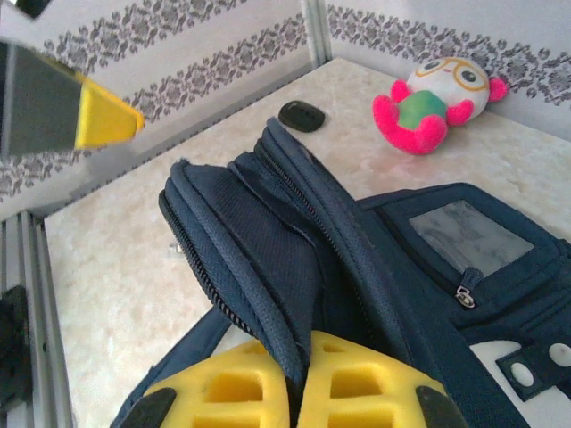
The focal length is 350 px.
The camera is separated from the spot at (427, 197) by 350 mm.
The camera is separated from the spot at (46, 185) by 684 mm.
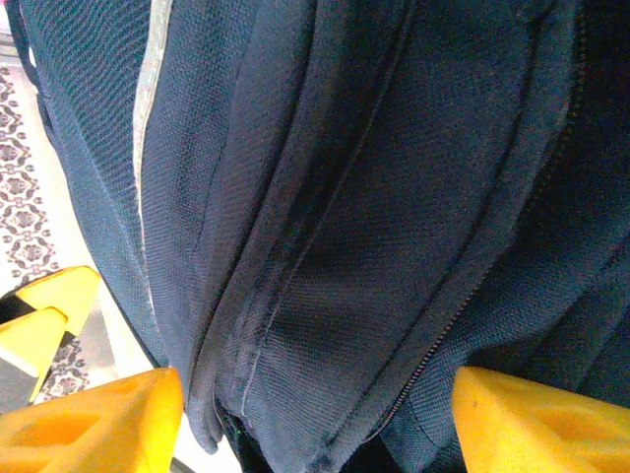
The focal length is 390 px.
The camera is separated from the spot at (490, 372) by 84 mm.
The camera is separated from the spot at (19, 211) by 663 mm.
